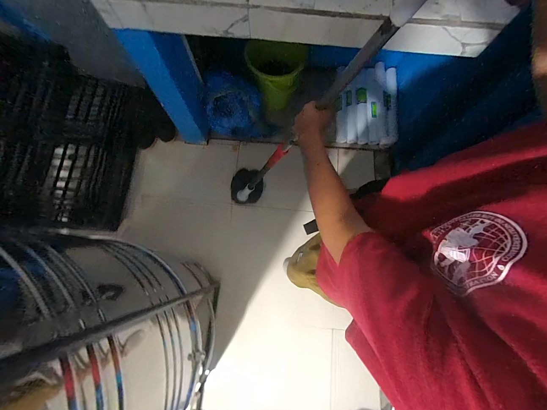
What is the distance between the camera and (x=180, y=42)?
3.451 ft

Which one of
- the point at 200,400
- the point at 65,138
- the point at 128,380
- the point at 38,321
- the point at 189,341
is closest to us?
the point at 38,321

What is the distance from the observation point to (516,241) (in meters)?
0.17

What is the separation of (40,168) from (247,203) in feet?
3.71

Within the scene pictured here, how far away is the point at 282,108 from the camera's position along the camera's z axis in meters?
1.50

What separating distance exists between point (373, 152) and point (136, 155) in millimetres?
1500

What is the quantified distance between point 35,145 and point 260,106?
3.998 feet

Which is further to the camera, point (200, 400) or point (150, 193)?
point (150, 193)

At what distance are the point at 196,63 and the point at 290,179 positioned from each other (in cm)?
73.6

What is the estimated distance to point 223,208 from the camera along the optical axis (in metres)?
1.64

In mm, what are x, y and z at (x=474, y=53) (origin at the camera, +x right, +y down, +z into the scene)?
(645, -489, 782)

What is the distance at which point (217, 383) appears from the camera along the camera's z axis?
1.22 m

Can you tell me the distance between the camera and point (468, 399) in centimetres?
13.5

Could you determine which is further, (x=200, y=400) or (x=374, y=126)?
(x=374, y=126)

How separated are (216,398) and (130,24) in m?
1.57

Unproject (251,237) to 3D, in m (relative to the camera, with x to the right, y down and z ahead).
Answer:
(-0.144, 0.220, 1.630)

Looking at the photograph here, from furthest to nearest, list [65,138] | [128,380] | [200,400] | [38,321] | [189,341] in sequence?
[65,138] > [200,400] > [189,341] > [128,380] > [38,321]

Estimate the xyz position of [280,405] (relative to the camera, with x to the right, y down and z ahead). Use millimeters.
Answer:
(35, 1033, 1250)

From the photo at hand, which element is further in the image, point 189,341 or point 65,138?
point 65,138

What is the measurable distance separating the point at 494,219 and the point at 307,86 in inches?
55.15

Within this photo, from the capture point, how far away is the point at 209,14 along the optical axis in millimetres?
726

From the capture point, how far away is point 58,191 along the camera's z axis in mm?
1357

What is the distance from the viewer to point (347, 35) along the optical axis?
760 millimetres
